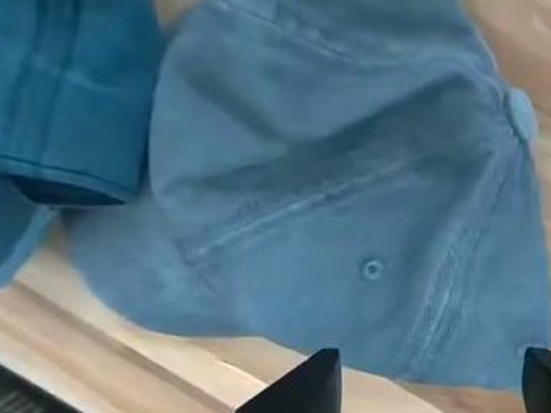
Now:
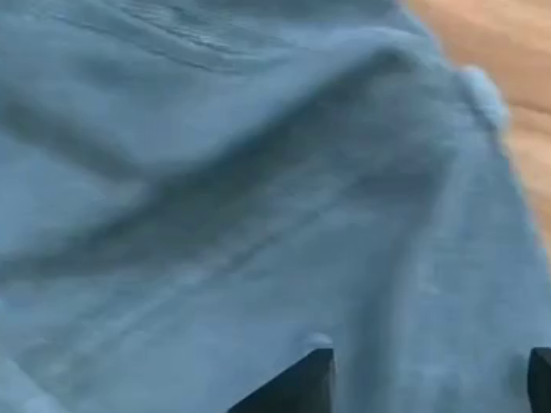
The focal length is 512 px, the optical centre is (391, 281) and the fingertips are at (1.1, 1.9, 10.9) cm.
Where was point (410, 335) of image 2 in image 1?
[437, 271]
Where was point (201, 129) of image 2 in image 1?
[324, 114]
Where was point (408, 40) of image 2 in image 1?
[474, 64]
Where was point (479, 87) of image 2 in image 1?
[519, 108]
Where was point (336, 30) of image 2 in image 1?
[426, 48]
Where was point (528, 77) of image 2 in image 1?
out of view
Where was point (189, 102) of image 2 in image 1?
[320, 92]
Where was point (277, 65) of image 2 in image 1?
[382, 72]
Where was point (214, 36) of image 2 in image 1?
[342, 46]
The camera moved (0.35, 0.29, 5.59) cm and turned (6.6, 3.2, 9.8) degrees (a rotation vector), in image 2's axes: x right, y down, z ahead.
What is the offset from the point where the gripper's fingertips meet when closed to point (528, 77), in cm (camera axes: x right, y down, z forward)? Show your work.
Match in image 1: out of view, so can't triangulate
Depth by eye: about 14.9 cm
Right of the camera = (x - centre x) * depth / focal length = (528 - 391) * 14.9 / 512 = 4.0 cm
Down from the camera = (y - centre y) * depth / focal length = (77 - 281) * 14.9 / 512 = -5.9 cm
Offset = (right, down, depth) - fingertips = (4.0, -5.9, 14.9) - (1.1, 1.9, 10.9) = (2.9, -7.8, 4.0) cm
Between the fingers? no
